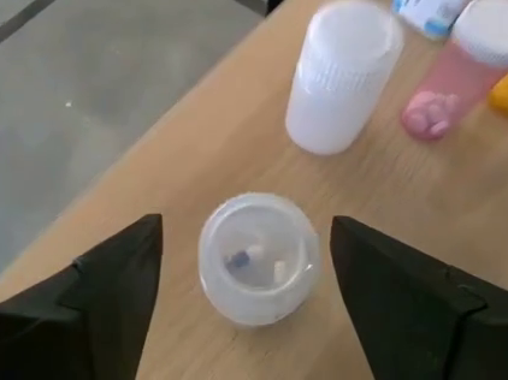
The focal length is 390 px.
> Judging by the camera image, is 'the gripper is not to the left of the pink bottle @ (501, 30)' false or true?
false
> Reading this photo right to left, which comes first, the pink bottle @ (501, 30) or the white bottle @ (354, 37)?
the pink bottle
